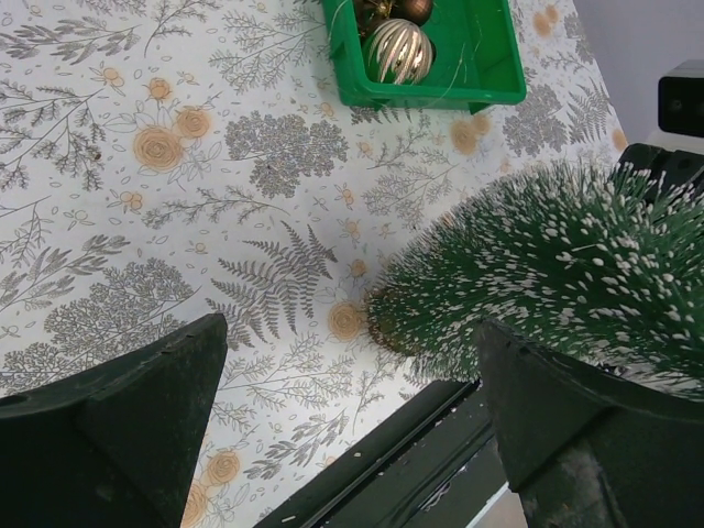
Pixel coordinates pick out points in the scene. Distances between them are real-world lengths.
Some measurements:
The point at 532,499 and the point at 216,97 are sixteen inches apart.
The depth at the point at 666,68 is twenty-seven inches.
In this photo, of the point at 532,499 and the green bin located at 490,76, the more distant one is the green bin located at 490,76.
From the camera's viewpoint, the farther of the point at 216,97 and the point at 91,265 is the point at 216,97.
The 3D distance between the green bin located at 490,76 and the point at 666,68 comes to fourteen inches.
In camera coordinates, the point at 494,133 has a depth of twenty-three inches.
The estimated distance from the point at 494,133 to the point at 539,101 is five inches.
